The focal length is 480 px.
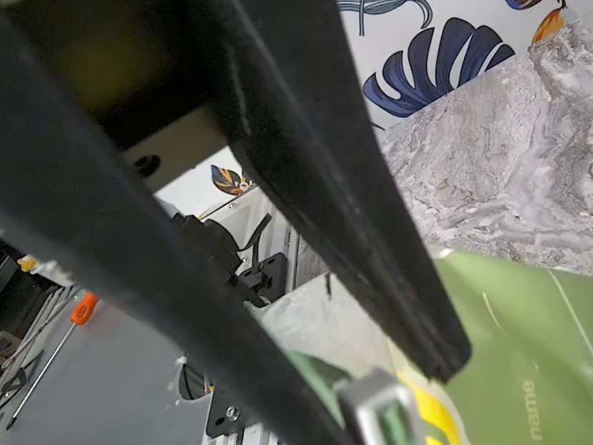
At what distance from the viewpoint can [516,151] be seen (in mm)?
460

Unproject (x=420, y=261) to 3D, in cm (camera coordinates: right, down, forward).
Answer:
(2.2, 0.6, 8.2)

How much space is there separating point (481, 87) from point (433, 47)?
0.385 ft

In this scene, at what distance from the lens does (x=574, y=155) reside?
40.4 cm

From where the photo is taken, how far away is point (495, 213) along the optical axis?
42.3cm

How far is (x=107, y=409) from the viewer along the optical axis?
62.8 centimetres

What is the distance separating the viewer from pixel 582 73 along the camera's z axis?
0.469m

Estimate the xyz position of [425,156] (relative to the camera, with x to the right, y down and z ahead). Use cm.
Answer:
(15.9, -7.6, 56.1)

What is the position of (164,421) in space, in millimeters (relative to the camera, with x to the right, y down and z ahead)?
(-131, 194, 542)

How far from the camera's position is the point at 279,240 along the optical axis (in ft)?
2.088

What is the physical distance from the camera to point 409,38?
65.9cm

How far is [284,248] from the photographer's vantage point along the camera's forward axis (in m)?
0.616

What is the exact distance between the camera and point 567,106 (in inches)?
17.76

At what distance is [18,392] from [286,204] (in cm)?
85.8
